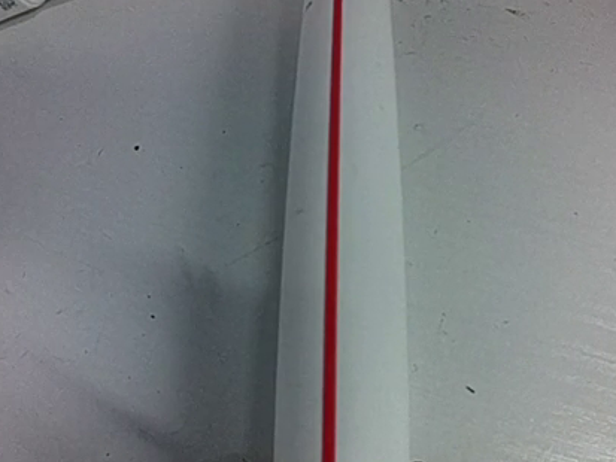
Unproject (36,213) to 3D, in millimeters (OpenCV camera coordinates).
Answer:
(-89, -6, 151)

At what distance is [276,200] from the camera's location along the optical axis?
5.20 inches

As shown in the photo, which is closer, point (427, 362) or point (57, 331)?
point (427, 362)

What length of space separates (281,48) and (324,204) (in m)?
0.082

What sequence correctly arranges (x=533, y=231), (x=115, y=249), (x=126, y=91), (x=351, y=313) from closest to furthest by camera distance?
1. (x=351, y=313)
2. (x=533, y=231)
3. (x=115, y=249)
4. (x=126, y=91)

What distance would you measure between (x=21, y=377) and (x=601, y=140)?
6.85 inches

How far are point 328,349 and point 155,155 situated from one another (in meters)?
0.092

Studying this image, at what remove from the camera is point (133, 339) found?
124 millimetres

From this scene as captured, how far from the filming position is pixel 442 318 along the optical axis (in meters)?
0.109

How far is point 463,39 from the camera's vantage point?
144mm

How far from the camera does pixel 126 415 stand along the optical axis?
115mm

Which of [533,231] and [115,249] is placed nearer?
[533,231]

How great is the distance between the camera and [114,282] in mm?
133

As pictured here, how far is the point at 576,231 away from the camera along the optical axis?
110mm

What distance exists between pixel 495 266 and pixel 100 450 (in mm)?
106

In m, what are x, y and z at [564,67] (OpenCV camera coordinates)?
(0.075, -0.049, 0.131)

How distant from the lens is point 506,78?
13.4 cm

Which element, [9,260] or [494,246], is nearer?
[494,246]

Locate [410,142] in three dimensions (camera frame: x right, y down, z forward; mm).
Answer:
(27, -23, 131)

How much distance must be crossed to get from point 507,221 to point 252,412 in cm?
7.4

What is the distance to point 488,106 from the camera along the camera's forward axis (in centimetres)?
13.1

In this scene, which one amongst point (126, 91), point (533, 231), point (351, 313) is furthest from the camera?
point (126, 91)

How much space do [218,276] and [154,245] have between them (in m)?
0.023
